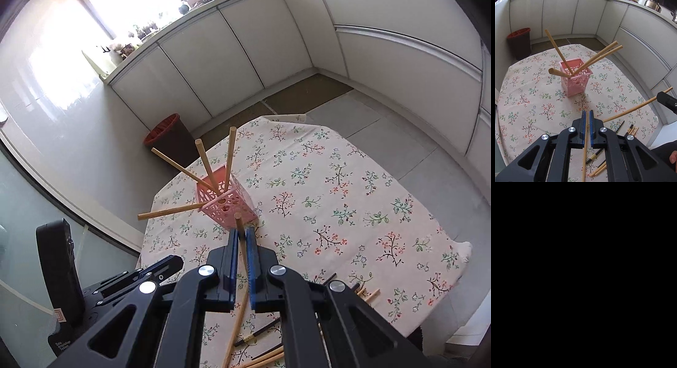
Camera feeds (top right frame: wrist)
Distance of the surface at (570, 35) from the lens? Its depth is about 103.9 centimetres.
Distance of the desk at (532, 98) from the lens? Its depth is about 26.1 centimetres.
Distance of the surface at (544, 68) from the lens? Its depth is about 33.8 centimetres.
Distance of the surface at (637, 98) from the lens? Its depth is about 35.5 centimetres.
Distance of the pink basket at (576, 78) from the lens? Its depth is about 22.7 centimetres.
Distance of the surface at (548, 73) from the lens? Its depth is about 33.1 centimetres.
